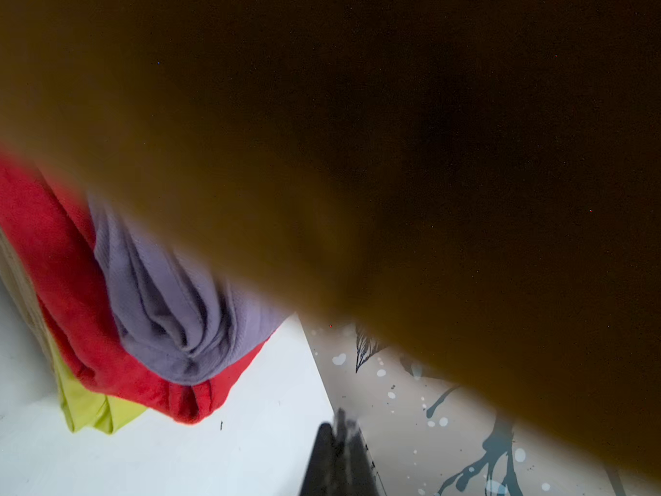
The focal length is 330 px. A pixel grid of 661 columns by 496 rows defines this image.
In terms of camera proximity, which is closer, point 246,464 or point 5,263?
point 5,263

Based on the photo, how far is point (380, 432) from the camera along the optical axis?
1.847ft

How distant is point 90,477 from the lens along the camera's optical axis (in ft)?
0.72

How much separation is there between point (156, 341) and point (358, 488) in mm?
125

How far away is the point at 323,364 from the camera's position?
1.940 feet

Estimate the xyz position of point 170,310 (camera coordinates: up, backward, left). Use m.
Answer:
(-0.028, -0.157, 0.076)

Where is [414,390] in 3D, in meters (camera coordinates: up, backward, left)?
(-0.222, -0.538, -0.139)

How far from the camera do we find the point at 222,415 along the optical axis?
0.33 m

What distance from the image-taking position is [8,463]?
18.9cm

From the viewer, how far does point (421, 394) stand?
534mm

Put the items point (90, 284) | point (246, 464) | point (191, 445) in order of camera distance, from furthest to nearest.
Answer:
point (246, 464), point (191, 445), point (90, 284)

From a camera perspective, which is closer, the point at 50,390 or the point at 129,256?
the point at 129,256

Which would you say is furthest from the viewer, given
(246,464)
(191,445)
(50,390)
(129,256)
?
(246,464)

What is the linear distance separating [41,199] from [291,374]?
362mm

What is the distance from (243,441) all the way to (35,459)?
18.3cm

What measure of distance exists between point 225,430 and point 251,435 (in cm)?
3.9

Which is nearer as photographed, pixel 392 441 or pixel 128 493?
pixel 128 493

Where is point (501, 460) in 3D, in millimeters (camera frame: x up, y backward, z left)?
(-306, -496, -264)

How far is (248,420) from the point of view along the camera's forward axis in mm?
360

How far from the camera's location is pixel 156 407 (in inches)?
8.15

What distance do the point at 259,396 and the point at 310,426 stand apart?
0.365ft

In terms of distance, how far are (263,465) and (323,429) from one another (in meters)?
0.33

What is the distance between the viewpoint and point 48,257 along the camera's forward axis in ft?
0.55
